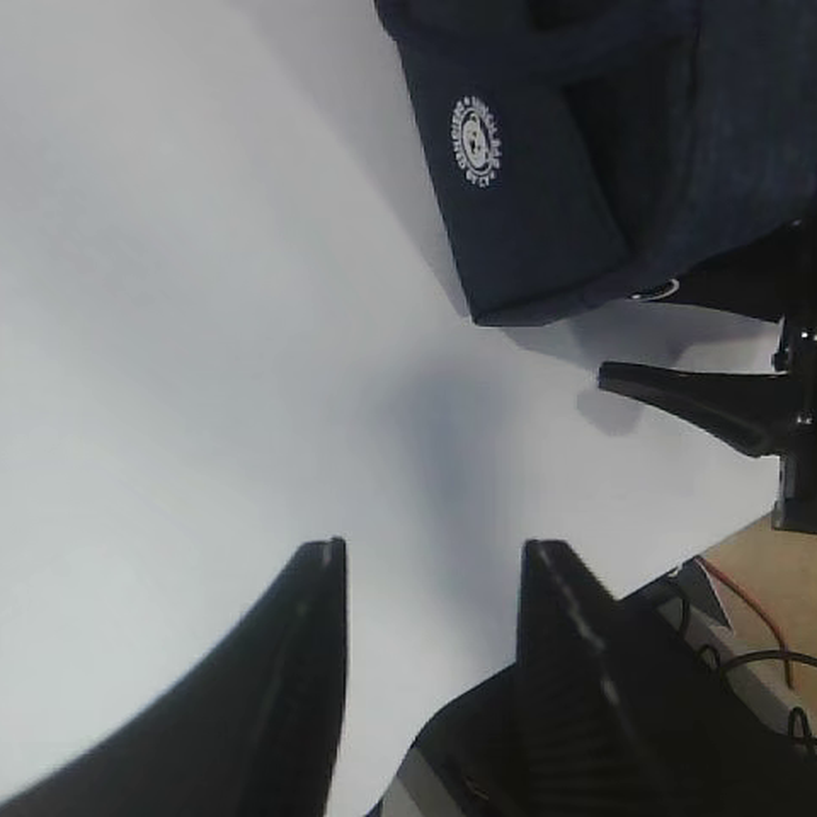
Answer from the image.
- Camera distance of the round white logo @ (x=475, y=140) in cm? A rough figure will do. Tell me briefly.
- Roughly 33 cm.
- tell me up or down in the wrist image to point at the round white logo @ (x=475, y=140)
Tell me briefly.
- Up, in the camera frame.
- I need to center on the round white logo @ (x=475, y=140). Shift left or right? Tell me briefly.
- It's right for the round white logo @ (x=475, y=140).
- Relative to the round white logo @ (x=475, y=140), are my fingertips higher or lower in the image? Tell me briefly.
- The fingertips are lower in the image.
